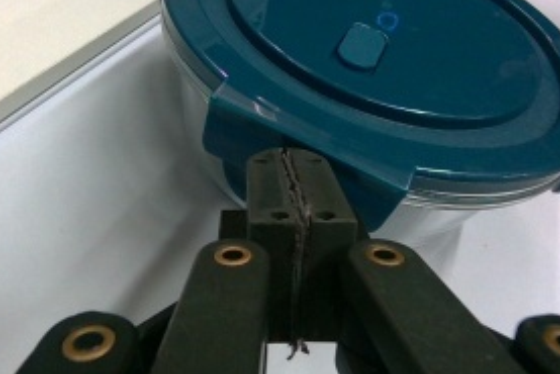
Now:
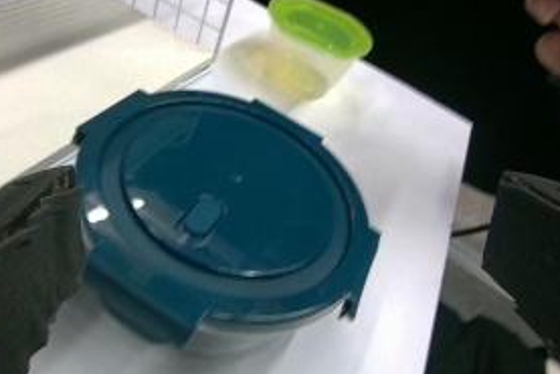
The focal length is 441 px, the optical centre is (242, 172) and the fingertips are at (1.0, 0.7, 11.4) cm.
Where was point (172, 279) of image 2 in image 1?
[354, 128]
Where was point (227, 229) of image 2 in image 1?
[400, 63]
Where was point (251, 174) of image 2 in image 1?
[404, 1]
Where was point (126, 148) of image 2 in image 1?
out of view
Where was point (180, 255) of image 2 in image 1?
[350, 96]
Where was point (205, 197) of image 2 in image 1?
[356, 23]
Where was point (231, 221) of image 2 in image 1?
[401, 54]
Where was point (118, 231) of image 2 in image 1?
[252, 69]
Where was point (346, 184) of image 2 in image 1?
[531, 14]
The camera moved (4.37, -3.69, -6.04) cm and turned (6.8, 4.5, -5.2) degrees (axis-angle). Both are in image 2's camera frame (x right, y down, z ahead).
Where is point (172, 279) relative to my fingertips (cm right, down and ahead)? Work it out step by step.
Same point in image 1: (354, 128)
Lens distortion: small
With the camera's turn undone = (354, 128) rotated by (-6.8, -4.5, 5.2) degrees = (319, 189)
Shift in x = 319 - 172 = 147 px
Pixels from centre = 319 - 242 = 77 px
Depth = (focal length * move right - pixels from centre * move ahead) / shift = (441 * 4.37 - 77 * (-6.04)) / 147 = (1927.17 - (-465.08)) / 147 = 2392.25 / 147 = 16.3 cm
Right of the camera = (x - centre x) * depth / focal length = (172 - 242) * 16.3 / 441 = -2.6 cm
Down from the camera = (y - centre y) * depth / focal length = (279 - 172) * 16.3 / 441 = 4.0 cm
Offset = (right, down, depth) - fingertips = (-2.6, 4.0, 16.3) - (1.0, 0.7, 11.4) = (-3.6, 3.3, 4.9) cm
Between the fingers? no
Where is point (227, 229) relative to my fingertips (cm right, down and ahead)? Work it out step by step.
Same point in image 1: (400, 63)
Lens distortion: small
With the camera's turn undone = (400, 63) rotated by (-6.8, -4.5, 5.2) degrees = (366, 132)
Shift in x = 366 - 227 = 139 px
Pixels from centre = 366 - 242 = 124 px
Depth = (focal length * move right - pixels from centre * move ahead) / shift = (441 * 4.37 - 124 * (-6.04)) / 139 = (1927.17 - (-748.96)) / 139 = 2676.13 / 139 = 19.3 cm
Right of the camera = (x - centre x) * depth / focal length = (227 - 242) * 19.3 / 441 = -0.7 cm
Down from the camera = (y - centre y) * depth / focal length = (229 - 172) * 19.3 / 441 = 2.5 cm
Offset = (right, down, depth) - fingertips = (-0.7, 2.5, 19.3) - (1.0, 0.7, 11.4) = (-1.7, 1.8, 7.9) cm
Between the fingers? no
